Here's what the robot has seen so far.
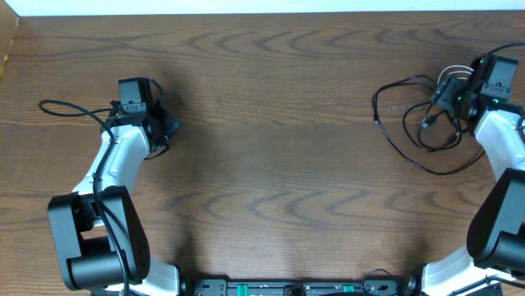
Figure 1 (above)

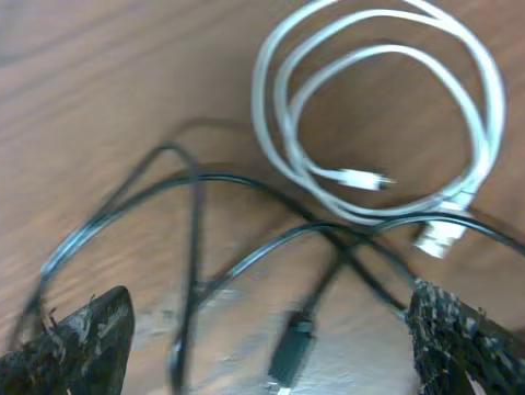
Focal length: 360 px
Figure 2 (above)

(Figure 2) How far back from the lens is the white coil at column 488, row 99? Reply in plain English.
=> That's 18.3 centimeters.
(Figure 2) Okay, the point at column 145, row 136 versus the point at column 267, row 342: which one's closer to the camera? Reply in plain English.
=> It's the point at column 267, row 342.
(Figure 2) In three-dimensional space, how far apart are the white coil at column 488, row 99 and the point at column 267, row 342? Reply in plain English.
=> That's roughly 17.1 centimeters.
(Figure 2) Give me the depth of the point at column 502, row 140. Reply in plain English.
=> The camera is 17.8 centimeters from the point at column 502, row 140.
